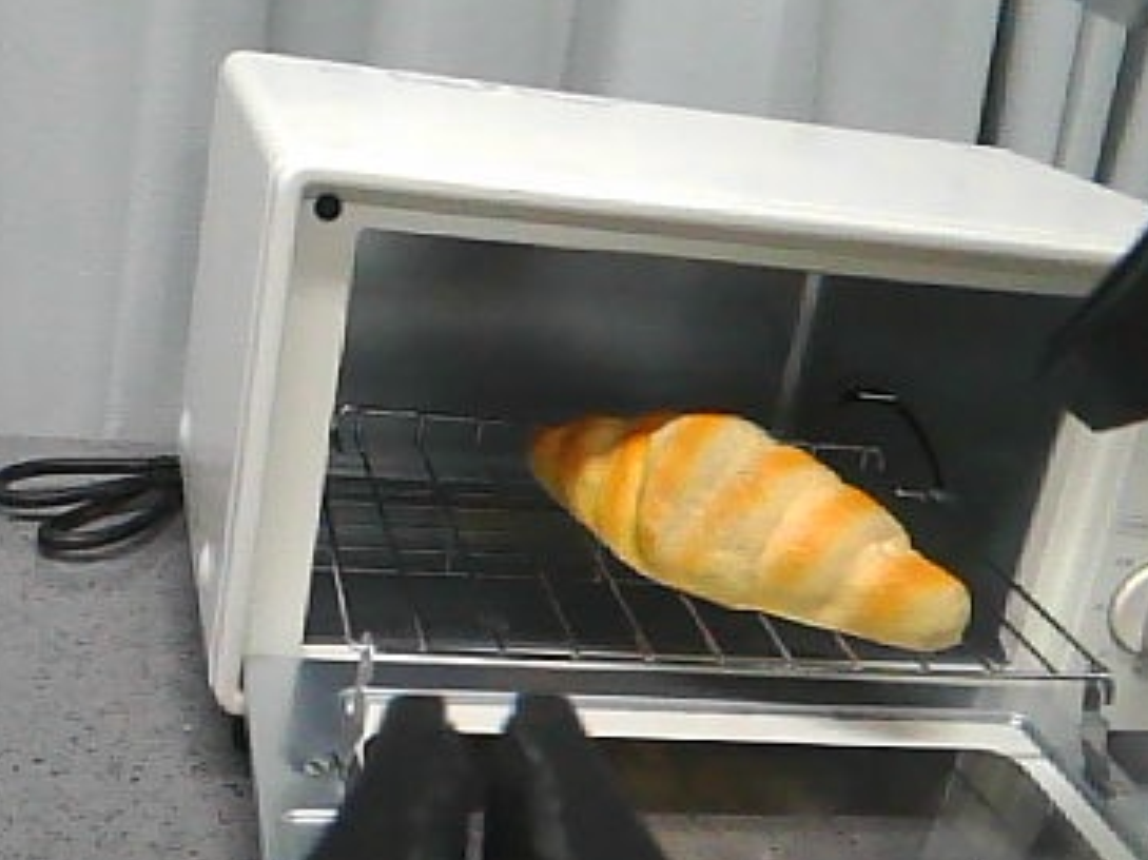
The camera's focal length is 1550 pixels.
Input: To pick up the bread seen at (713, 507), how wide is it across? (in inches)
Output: 2.2 inches
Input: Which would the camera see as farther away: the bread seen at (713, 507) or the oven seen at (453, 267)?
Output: the oven
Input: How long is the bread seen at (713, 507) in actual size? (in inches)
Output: 6.1 inches
